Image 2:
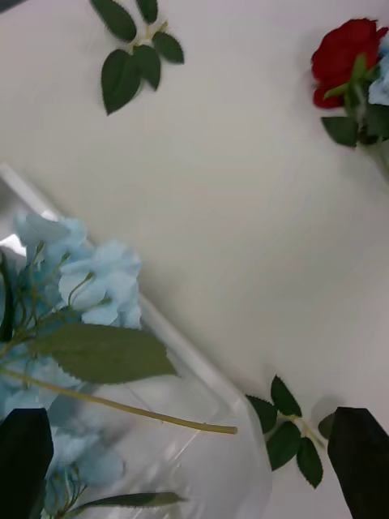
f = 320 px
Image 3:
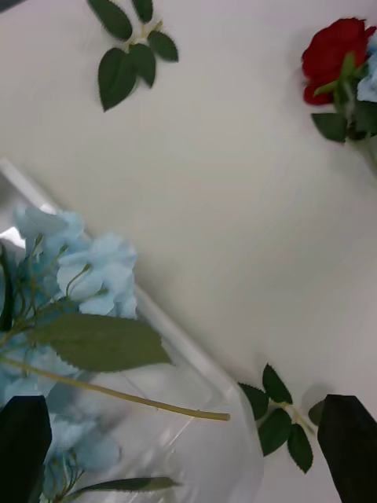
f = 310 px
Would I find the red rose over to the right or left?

right

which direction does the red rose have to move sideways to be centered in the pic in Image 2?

left

